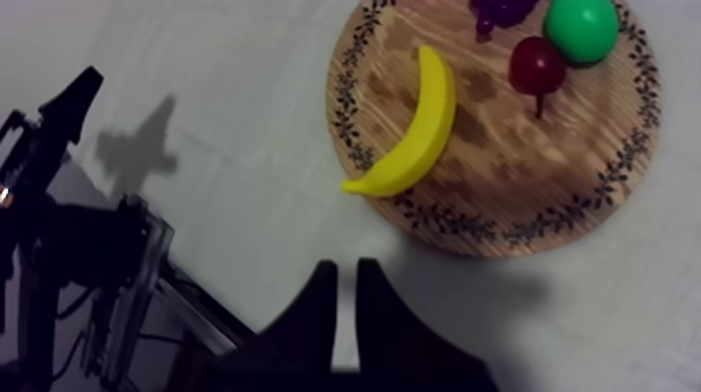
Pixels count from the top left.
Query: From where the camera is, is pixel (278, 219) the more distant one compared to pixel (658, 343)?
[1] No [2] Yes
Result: [2]
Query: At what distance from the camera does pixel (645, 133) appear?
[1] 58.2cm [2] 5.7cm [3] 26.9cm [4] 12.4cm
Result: [3]
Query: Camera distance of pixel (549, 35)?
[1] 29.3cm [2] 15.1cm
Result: [1]
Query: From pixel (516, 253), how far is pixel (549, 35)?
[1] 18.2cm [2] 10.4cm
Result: [1]
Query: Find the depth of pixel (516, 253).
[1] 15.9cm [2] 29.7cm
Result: [2]
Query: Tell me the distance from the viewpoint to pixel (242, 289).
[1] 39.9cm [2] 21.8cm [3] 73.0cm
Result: [1]
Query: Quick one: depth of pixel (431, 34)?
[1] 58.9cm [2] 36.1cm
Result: [2]
